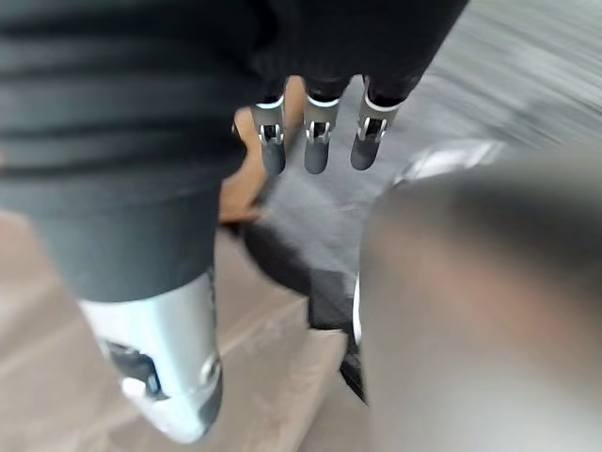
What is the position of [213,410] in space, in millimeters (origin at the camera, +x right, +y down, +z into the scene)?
(-23, 51, 84)

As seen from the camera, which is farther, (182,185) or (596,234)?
(596,234)

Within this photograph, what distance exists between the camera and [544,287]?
8.1 cm

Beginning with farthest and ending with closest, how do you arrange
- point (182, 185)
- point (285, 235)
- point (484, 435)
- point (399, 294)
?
point (285, 235) > point (399, 294) > point (484, 435) > point (182, 185)

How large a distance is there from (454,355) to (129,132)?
10.6 centimetres

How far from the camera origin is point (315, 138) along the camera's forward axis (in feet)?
0.539

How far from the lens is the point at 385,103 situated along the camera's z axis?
0.119 m

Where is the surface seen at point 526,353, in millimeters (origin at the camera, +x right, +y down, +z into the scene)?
(64, 32, 77)

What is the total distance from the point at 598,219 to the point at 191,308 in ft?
0.381

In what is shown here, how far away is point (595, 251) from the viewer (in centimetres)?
7.7

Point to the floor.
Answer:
[527,57]

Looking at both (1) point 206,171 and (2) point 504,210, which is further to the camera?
(2) point 504,210

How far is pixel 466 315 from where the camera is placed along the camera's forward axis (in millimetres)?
93

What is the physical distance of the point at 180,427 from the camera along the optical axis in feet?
0.256

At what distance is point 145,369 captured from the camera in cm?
7.0

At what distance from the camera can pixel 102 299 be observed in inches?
2.52

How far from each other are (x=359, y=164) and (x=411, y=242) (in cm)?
6.4

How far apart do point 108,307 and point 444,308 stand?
101 millimetres
